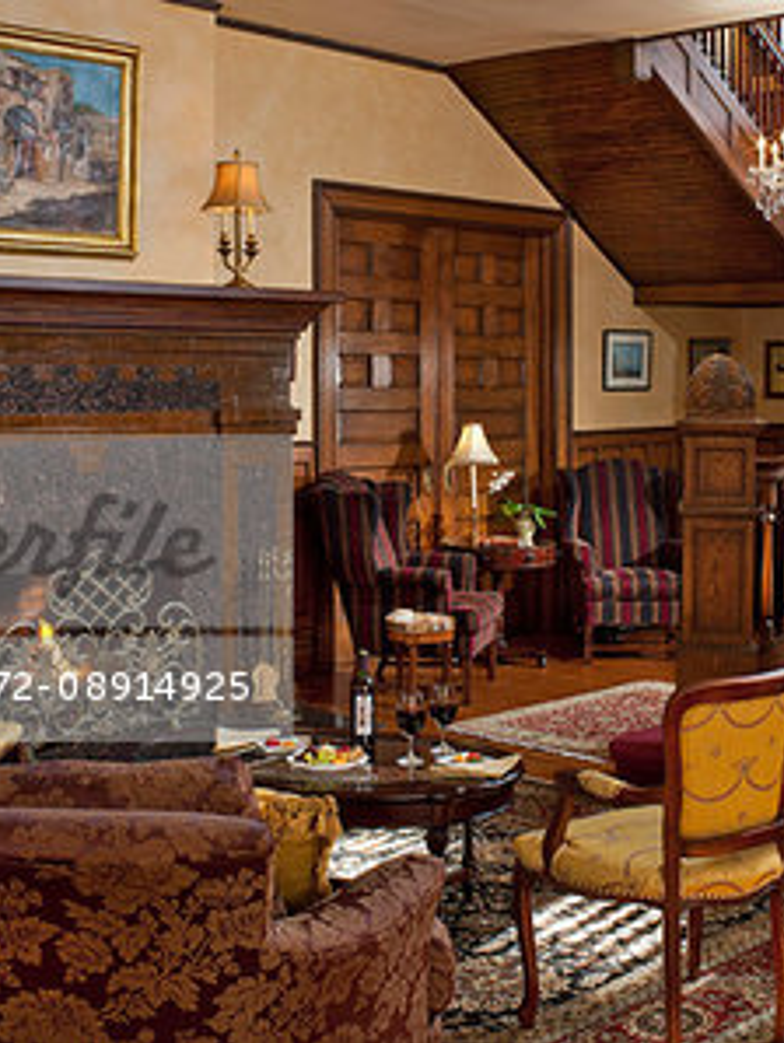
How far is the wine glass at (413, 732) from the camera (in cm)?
487.9
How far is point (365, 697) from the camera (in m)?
5.02
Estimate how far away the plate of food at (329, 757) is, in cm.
485.2
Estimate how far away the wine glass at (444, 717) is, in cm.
481.2
